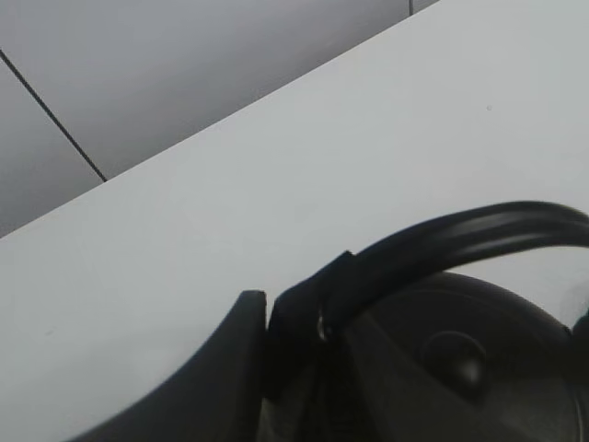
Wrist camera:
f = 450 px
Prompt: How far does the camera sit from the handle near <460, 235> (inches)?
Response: 3.4

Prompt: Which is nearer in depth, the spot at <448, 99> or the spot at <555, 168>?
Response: spot at <555, 168>

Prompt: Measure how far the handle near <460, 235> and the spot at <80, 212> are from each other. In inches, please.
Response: 15.3

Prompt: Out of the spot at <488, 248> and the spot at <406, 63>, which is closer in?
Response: spot at <488, 248>

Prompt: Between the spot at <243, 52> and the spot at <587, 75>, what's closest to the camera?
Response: spot at <587, 75>

